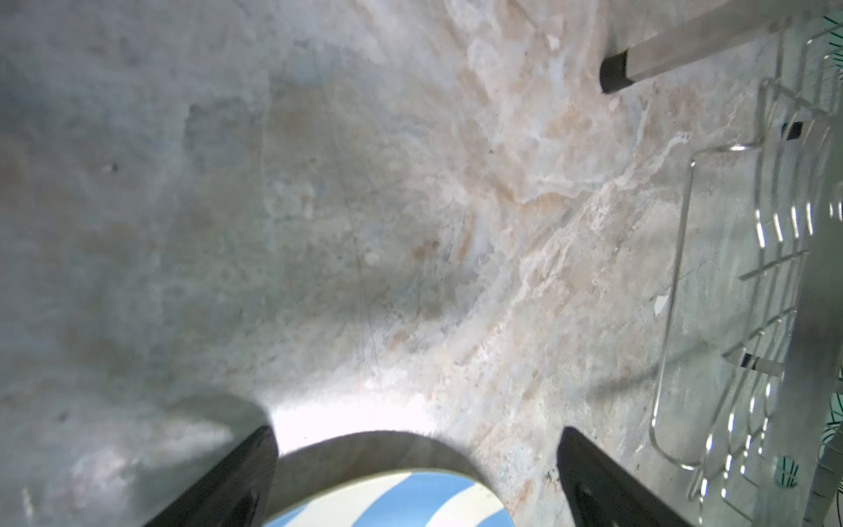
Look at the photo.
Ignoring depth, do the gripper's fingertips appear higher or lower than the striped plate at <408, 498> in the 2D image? Higher.
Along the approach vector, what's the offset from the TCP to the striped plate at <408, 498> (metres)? 0.007 m.
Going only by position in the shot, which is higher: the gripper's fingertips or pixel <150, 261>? Pixel <150, 261>.
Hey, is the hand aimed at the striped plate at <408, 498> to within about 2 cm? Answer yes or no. No.
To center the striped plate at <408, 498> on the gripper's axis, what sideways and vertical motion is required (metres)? Left: 0.002 m, down: 0.042 m.
